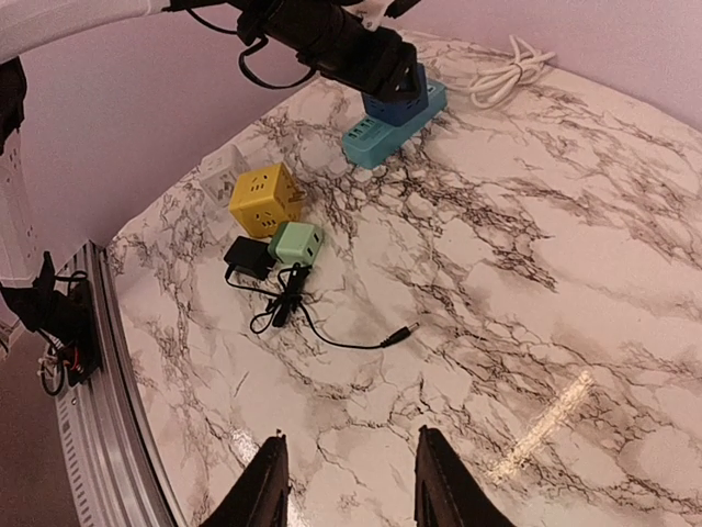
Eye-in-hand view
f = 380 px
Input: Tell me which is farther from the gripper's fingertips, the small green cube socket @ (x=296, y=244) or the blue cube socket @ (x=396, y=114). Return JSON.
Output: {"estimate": "blue cube socket"}
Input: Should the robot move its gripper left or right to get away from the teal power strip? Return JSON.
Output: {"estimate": "left"}
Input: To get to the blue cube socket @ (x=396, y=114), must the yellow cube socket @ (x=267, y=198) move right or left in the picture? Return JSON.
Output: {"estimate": "right"}
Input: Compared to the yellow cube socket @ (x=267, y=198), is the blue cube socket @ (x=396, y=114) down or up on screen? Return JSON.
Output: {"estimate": "up"}
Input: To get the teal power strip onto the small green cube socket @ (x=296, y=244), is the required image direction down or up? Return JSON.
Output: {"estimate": "down"}
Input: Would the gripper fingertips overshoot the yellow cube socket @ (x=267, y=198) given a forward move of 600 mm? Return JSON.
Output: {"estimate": true}
